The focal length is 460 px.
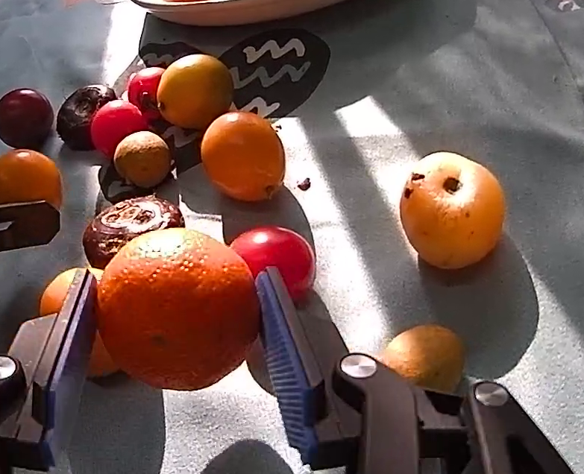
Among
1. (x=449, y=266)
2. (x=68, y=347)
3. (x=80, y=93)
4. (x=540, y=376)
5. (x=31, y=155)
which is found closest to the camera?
(x=68, y=347)

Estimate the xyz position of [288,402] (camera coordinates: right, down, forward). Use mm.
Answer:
(1, 34, 89)

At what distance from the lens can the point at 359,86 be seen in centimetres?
23.1

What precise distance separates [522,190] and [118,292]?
154 millimetres

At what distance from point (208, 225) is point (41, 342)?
0.382 ft

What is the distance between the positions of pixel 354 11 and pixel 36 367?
284 mm

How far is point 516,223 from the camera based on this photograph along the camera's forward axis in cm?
16.2

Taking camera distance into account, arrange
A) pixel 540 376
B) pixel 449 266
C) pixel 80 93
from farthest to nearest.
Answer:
pixel 80 93 > pixel 449 266 > pixel 540 376

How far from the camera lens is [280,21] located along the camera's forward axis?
0.943 ft

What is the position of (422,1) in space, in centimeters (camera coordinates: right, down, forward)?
(9.6, -15.1, 27.2)

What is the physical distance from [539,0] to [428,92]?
0.407 feet

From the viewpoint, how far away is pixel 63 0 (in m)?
0.414

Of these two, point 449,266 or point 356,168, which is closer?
point 449,266

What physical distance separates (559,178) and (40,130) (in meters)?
0.286

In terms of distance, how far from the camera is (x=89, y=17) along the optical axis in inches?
14.60

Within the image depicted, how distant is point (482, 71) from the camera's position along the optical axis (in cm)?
21.7

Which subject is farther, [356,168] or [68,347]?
[356,168]

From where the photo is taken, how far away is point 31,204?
0.156 m

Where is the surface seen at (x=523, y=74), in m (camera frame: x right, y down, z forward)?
(0.126, -0.076, 0.208)

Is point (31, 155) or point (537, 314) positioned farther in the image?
point (31, 155)

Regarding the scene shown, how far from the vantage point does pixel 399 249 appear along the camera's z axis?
0.171 meters

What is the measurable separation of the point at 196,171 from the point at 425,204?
0.387ft

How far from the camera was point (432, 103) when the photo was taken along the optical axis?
21.0 cm
